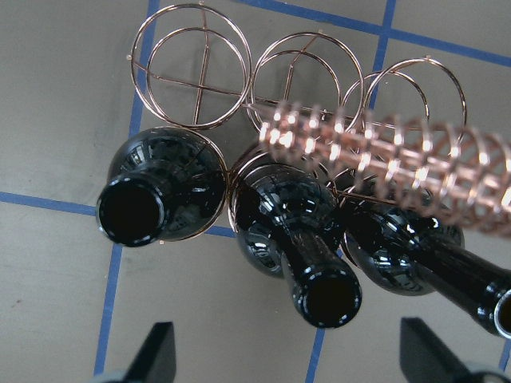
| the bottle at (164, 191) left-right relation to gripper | left |
